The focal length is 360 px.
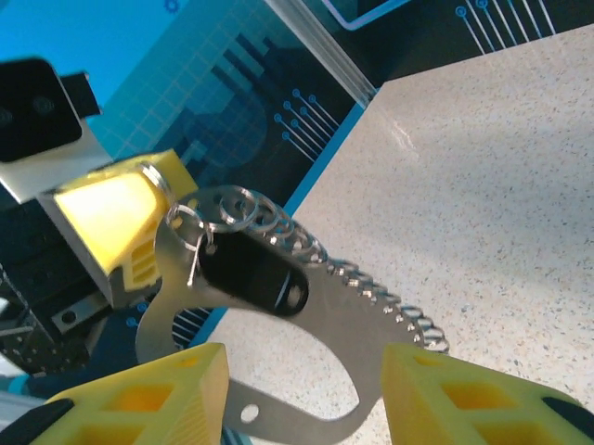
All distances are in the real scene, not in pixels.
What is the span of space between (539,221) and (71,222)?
15.94 inches

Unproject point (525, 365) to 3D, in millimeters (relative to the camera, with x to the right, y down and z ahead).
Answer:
(191, 118, 302)

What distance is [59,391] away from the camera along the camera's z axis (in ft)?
2.262

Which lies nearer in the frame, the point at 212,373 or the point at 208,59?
the point at 212,373

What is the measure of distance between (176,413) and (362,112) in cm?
87.5

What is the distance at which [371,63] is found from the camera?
80.5 cm

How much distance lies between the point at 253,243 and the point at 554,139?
43.3 cm

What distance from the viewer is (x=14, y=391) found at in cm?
62.7

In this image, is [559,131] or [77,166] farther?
[559,131]

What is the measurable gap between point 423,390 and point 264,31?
0.845 metres

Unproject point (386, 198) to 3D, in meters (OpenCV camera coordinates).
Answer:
(0.140, -0.043, 0.576)

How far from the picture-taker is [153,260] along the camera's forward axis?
0.150 m

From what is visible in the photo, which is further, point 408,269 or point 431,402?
point 408,269

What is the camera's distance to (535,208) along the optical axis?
0.379 metres

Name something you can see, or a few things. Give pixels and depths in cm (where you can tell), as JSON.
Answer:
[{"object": "grey flat oval metal keyring", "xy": [343, 315]}, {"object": "tiny black-headed key", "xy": [255, 278], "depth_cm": 12.7}]

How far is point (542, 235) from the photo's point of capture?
35.6 centimetres

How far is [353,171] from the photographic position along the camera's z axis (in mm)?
701

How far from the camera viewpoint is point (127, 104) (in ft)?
2.235
